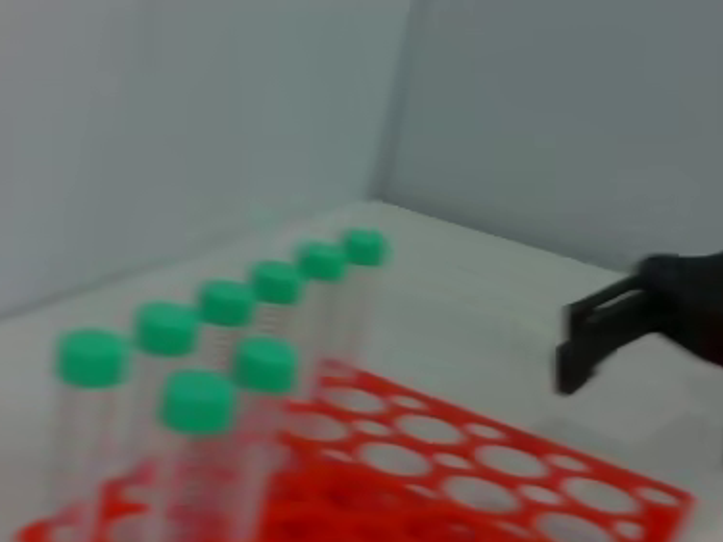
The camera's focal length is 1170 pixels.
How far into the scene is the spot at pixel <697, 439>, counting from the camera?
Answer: Its depth is about 67.2 cm.
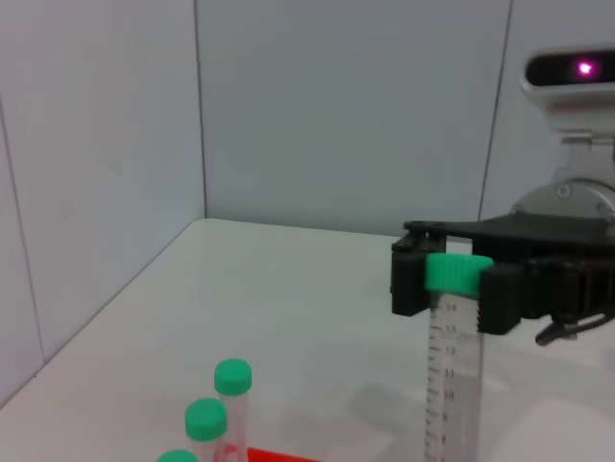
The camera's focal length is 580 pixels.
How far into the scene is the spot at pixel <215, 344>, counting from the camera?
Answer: Its depth is about 55.2 cm.
